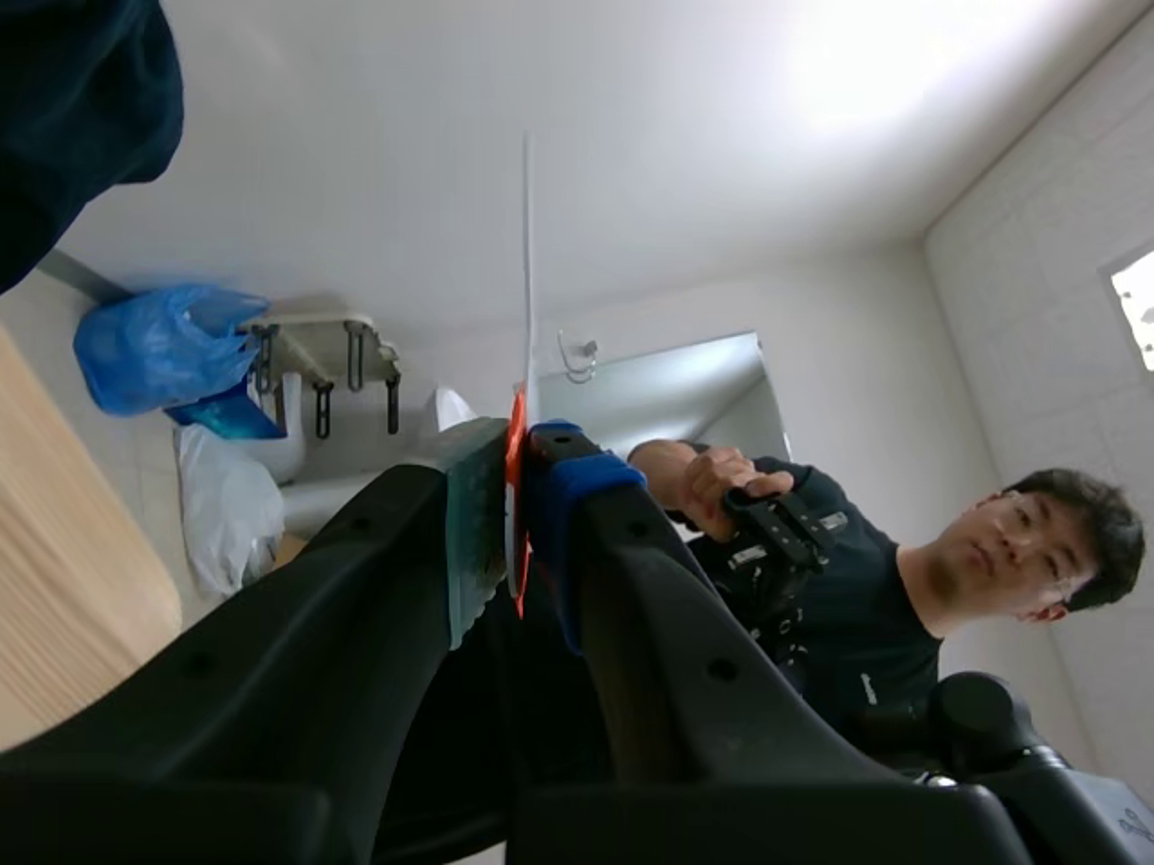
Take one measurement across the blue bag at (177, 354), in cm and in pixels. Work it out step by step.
Real size: about 27.9 cm
Edges: (163, 289), (188, 403)
Apparent size = sqrt((188 - 163)^2 + (403 - 289)^2) = 117 px
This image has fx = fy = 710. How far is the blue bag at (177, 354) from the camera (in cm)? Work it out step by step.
Distance from the camera = focal length * real size / apparent size = 710 * 27.9 / 117 = 169.3 cm
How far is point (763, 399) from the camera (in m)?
2.494
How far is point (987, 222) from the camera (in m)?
2.079
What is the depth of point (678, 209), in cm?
192.1
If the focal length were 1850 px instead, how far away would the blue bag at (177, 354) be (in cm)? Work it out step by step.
Distance from the camera = focal length * real size / apparent size = 1850 * 27.9 / 117 = 441.2 cm
